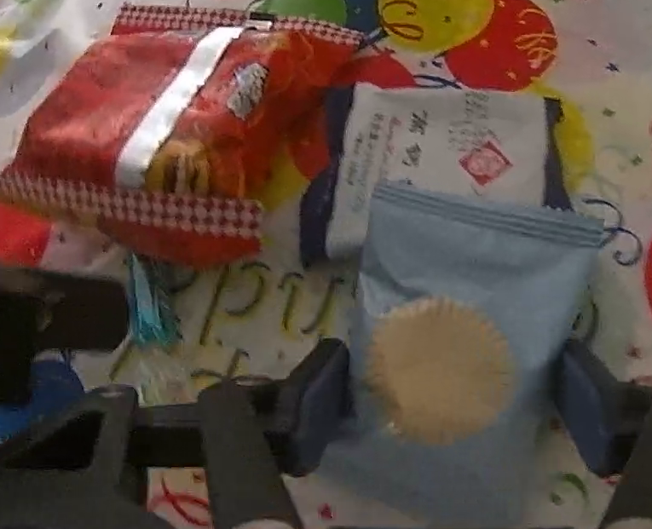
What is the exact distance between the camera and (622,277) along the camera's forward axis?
6.54 inches

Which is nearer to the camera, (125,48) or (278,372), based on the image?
(278,372)

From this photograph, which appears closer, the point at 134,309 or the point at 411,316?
the point at 411,316

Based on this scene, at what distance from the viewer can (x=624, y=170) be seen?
17.9cm

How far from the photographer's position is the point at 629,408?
0.093 m

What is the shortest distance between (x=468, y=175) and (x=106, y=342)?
10.6 cm

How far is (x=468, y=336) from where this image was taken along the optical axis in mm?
135

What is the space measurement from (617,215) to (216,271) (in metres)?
0.123

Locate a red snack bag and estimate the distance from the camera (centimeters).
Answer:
(170, 129), 17.4 centimeters

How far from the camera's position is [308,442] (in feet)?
0.339

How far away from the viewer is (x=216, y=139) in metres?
0.170

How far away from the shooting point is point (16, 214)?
222mm

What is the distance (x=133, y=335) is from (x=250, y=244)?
0.178 ft

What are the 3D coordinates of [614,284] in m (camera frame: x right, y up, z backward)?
(0.081, -0.007, -0.166)

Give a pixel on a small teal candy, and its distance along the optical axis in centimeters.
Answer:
(152, 308), 18.2 centimeters

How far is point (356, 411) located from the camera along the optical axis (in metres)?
0.138

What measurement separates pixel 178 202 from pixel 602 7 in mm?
168

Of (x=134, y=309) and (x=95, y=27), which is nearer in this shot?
(x=134, y=309)

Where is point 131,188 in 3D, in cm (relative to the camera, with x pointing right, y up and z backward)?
(-5.3, 1.9, -16.7)

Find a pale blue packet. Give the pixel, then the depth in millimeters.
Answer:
[459,351], 135 millimeters
